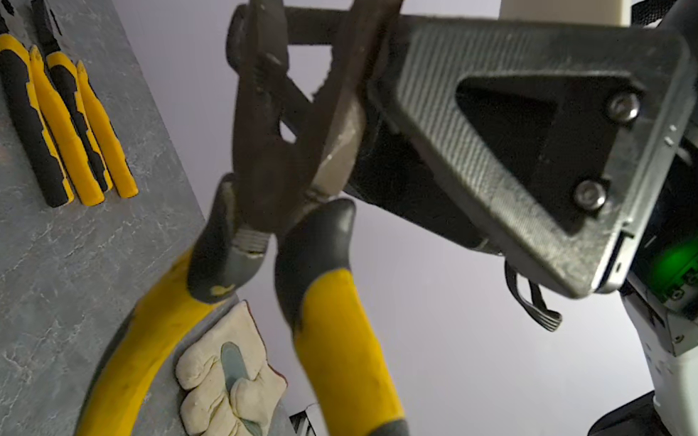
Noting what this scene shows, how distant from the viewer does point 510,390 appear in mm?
718

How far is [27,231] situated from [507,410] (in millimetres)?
664

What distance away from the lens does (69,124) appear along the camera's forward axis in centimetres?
41.3

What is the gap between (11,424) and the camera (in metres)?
0.276

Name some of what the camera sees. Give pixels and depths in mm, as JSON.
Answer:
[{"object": "held pliers", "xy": [336, 361], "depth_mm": 78}]

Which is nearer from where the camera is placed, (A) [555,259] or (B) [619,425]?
(A) [555,259]

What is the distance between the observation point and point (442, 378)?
0.721m

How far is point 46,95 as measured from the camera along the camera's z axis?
0.403 meters

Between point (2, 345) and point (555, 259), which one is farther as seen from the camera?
point (2, 345)

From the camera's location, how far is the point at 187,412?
0.431m

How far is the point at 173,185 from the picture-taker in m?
0.609

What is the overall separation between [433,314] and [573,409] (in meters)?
0.272

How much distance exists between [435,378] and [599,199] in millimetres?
678

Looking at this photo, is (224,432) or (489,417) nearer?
(224,432)

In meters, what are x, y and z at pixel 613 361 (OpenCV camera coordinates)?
(0.413, 0.210, 0.702)

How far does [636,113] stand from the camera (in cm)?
9.0

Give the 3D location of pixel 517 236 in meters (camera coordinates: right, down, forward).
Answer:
(0.034, 0.004, 0.094)

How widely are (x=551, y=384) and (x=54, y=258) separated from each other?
2.205 ft
